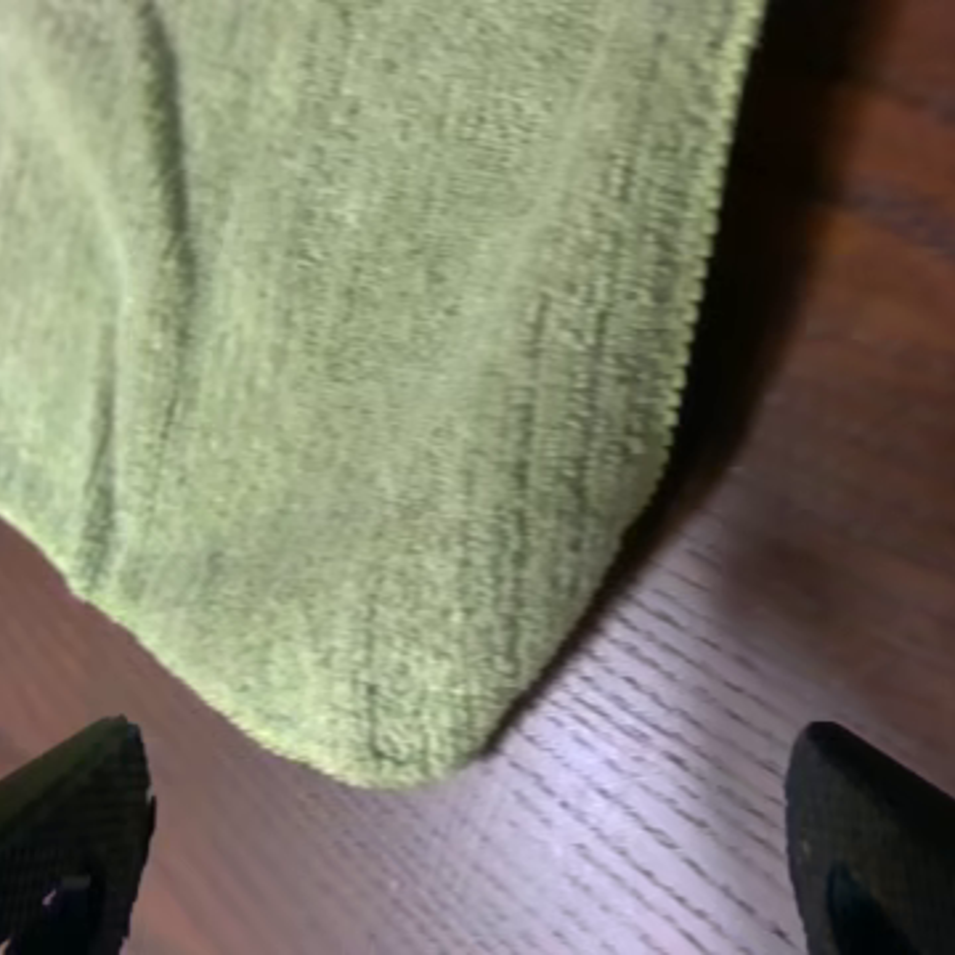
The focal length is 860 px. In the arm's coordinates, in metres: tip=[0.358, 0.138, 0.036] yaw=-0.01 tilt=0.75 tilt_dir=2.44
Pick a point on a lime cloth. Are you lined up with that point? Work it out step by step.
Lime cloth: pixel (311, 234)
Spot straight below the gripper: (645, 703)
Error right in the picture ≈ -0.073 m
Error up in the picture ≈ 0.086 m
Picture right, in the arm's axes = (cos(yaw), sin(yaw)) = (cos(-0.01), sin(-0.01)) = (1.000, -0.010)
Picture up, in the arm's axes = (-sin(yaw), cos(yaw)) = (0.010, 1.000)
Move = error right × picture right + error up × picture up = -0.073 × (1.000, -0.010) + 0.086 × (0.010, 1.000) = (-0.072, 0.087) m
New position = tip + move = (0.358, 0.138) + (-0.072, 0.087) = (0.286, 0.225) m
Distance to move = √((-0.072)² + 0.087²) = 0.113 m
Lined up (within 0.02 m)? 0.113 ≥ 0.02, so no
